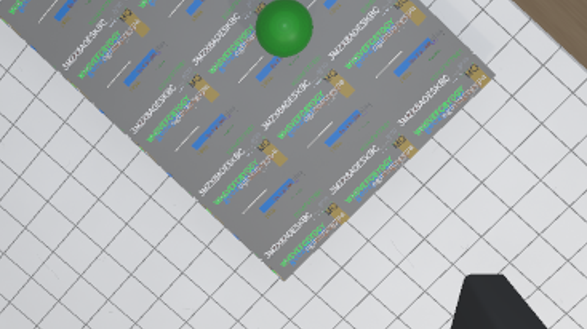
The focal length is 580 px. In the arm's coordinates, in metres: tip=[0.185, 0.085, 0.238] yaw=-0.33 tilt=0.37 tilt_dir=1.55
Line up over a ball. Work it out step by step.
Ball: at (283, 27)
Going straight down, the gripper lands at: (257, 160)
Offset right in the picture ≈ 0.013 m
Offset up in the picture ≈ 0.070 m
Picture right, in the arm's axes = (cos(yaw), sin(yaw)) = (cos(-0.33), sin(-0.33)) = (0.946, -0.324)
Picture up, in the arm's axes = (-sin(yaw), cos(yaw)) = (0.324, 0.946)
Move = offset right × picture right + offset up × picture up = 0.013 × (0.946, -0.324) + 0.070 × (0.324, 0.946) = (0.035, 0.062) m
Goal = tip + move = (0.185, 0.085) + (0.035, 0.062) = (0.220, 0.147) m
Distance to move = √(0.035² + 0.062²) = 0.071 m
Lined up already (within 0.02 m)? 0.071 ≥ 0.02, so no
